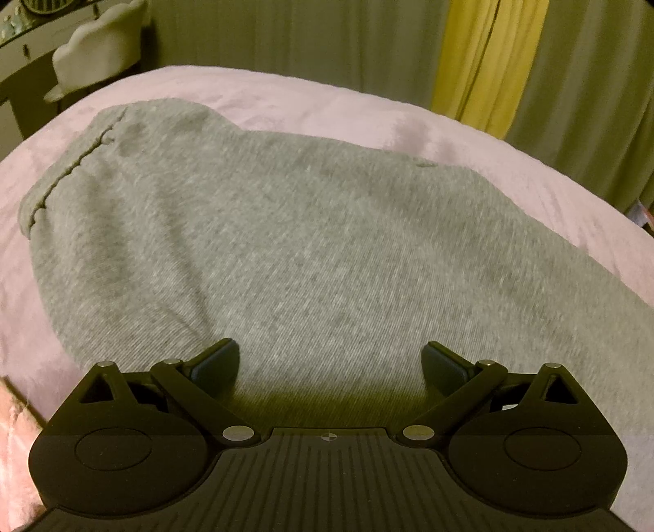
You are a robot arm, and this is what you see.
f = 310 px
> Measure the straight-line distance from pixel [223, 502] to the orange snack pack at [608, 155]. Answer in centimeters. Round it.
I'd need a view that shows the orange snack pack, and this one doesn't.
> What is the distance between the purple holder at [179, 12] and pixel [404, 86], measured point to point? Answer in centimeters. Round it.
I can't tell, because I don't see any purple holder.
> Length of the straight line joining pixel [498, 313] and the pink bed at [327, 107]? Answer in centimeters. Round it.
about 29 cm
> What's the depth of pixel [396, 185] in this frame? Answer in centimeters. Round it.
about 23 cm
